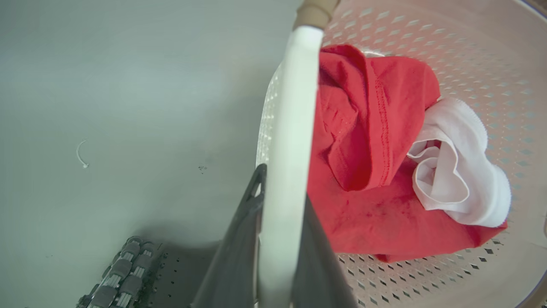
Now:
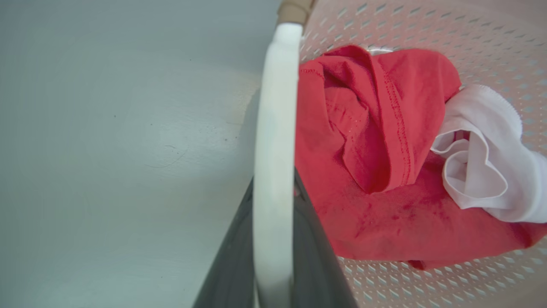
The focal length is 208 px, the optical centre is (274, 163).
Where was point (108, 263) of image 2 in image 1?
[117, 59]
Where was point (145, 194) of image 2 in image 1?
[151, 11]
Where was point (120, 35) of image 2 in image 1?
out of view
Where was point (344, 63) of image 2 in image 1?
moved
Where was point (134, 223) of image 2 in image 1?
[140, 31]
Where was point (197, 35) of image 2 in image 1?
out of view
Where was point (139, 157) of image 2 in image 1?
out of view
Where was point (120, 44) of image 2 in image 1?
out of view
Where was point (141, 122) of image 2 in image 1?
out of view
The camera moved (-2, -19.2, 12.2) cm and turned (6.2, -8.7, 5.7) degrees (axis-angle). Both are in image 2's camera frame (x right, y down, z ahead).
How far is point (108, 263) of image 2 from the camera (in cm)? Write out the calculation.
In image 1: (117, 59)
Lens distortion: too large to triangulate
Depth ~ 19.8 cm
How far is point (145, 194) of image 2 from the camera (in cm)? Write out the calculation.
In image 1: (151, 11)
Lens distortion: too large to triangulate
Depth ~ 19.6 cm
